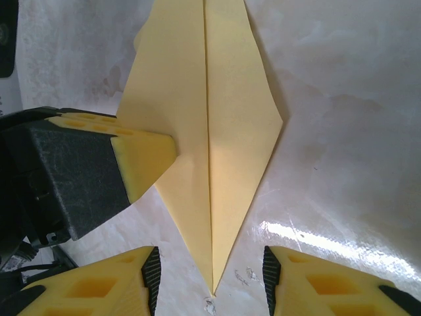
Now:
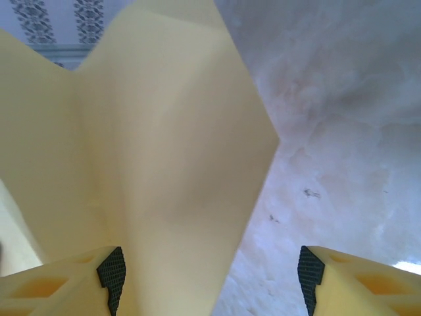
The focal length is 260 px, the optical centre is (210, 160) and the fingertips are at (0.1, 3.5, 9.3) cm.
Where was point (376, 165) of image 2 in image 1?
[315, 139]
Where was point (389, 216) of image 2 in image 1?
[311, 194]
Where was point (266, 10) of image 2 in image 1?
out of view
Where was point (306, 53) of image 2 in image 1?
out of view
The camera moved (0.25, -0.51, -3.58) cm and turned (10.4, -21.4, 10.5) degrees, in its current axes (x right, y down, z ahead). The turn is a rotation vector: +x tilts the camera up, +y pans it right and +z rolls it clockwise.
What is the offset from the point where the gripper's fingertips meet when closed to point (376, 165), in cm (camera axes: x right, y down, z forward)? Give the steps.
Same point in image 1: (315, 139)
Lens distortion: small
With the camera's turn undone = (315, 139) rotated by (-10.4, 21.4, -10.5) degrees = (451, 153)
Disparity in x = 451 - 376 = 75 px
Pixels from centre = 451 - 210 = 241 px
Depth = (focal length * move right - pixels from centre * move ahead) / disparity = (260 * 0.25 - 241 * (-3.58)) / 75 = (65 - (-862.78)) / 75 = 927.78 / 75 = 12.4 cm
Right of the camera = (x - centre x) * depth / focal length = (376 - 210) * 12.4 / 260 = 7.9 cm
Down from the camera = (y - centre y) * depth / focal length = (165 - 160) * 12.4 / 260 = 0.2 cm
From the fingertips = (right, down, depth) - fingertips = (7.9, 0.2, 12.4) - (0.1, 3.5, 9.3) = (7.8, -3.3, 3.1) cm
Between the fingers? no
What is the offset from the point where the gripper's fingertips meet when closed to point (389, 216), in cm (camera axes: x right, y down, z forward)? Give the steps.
Same point in image 1: (311, 194)
Lens distortion: small
With the camera's turn undone = (311, 194) rotated by (-10.4, 21.4, -10.5) degrees = (469, 224)
Disparity in x = 469 - 389 = 80 px
Pixels from centre = 469 - 210 = 259 px
Depth = (focal length * move right - pixels from centre * move ahead) / disparity = (260 * 0.25 - 259 * (-3.58)) / 80 = (65 - (-927.22)) / 80 = 992.22 / 80 = 12.4 cm
Right of the camera ~ 8.7 cm
Down from the camera ~ 2.7 cm
From the fingertips = (right, down, depth) - fingertips = (8.7, 2.7, 12.4) - (0.1, 3.5, 9.3) = (8.6, -0.8, 3.1) cm
Between the fingers? no
